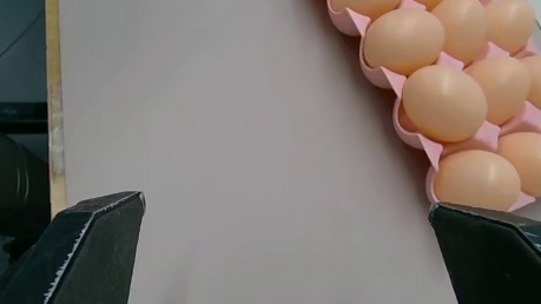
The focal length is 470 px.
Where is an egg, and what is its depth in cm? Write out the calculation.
Pixel: (442, 100)
Edge pixels: (414, 73), (474, 133)
Apparent size = √((474 − 414)² + (133 − 73)²) = 85 px
Real size ≈ 4.7 cm
Distance from the camera = focal length × real size ÷ apparent size = 470 × 4.7 ÷ 85 = 26.0 cm
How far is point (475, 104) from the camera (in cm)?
25.0
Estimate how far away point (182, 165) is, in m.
0.244
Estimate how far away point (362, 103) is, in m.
0.297
